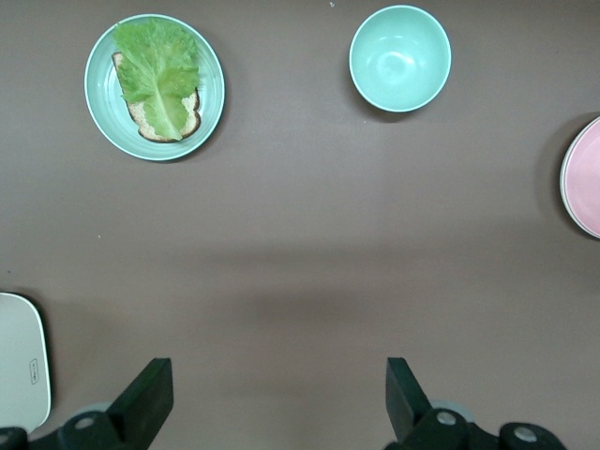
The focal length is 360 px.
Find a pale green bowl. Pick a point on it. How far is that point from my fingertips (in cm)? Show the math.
Where the fingertips would meet: at (280, 366), depth ~ 16.4 cm
Pale green bowl: at (400, 58), depth ~ 51.4 cm
Ahead = object depth - fingertip depth = 51.4 - 16.4 = 35.0 cm
Right of the fingertips ~ 14.9 cm
Down from the fingertips ~ -30.5 cm
Straight-line distance = sqrt(ahead**2 + right**2 + down**2) = sqrt(35.0**2 + 14.9**2 + (-30.5)**2) = 48.8 cm
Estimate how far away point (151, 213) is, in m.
0.564
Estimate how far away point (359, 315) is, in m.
0.583
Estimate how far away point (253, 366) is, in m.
0.598
